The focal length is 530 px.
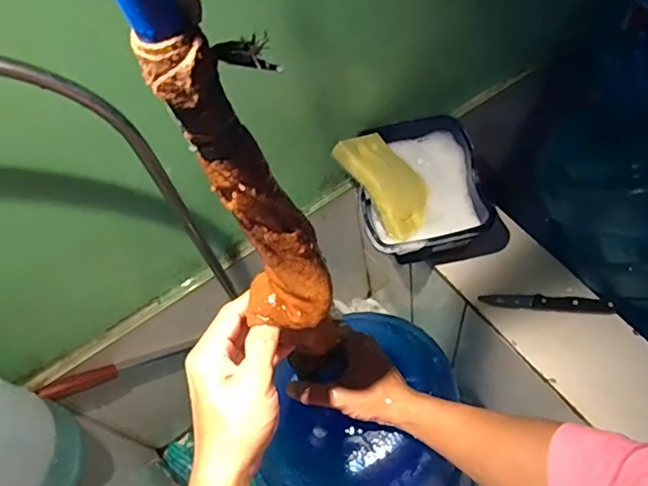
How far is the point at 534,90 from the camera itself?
3.059ft

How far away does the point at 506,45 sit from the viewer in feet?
2.79

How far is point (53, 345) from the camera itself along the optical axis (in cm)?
68.7

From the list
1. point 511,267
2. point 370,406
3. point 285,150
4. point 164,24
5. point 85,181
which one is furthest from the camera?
point 285,150

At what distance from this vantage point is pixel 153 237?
2.223 ft

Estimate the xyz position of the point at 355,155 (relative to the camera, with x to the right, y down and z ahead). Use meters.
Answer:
(0.044, -0.110, 0.675)

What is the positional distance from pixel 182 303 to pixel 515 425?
0.54 meters

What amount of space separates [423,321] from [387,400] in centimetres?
49.8

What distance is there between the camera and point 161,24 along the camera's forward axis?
0.735 ft

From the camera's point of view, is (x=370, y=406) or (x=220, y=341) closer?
(x=220, y=341)

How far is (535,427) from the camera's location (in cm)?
41.2

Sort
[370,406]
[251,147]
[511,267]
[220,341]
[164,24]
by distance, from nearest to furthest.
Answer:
[164,24] → [251,147] → [220,341] → [370,406] → [511,267]

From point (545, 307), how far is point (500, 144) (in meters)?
0.44

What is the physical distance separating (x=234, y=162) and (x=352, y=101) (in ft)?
1.51

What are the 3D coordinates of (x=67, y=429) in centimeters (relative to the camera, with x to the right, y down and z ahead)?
(-26.8, 20.2, 61.2)

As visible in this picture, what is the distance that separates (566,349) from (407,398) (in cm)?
24.5

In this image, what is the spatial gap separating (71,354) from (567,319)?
0.62 m

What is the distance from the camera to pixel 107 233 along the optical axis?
648mm

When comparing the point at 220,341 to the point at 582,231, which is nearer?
the point at 220,341

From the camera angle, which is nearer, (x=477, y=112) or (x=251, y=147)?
(x=251, y=147)

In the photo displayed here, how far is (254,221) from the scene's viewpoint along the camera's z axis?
32.6 cm

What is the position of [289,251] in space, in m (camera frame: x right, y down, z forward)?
(-0.019, 0.006, 0.351)

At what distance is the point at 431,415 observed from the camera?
0.47m
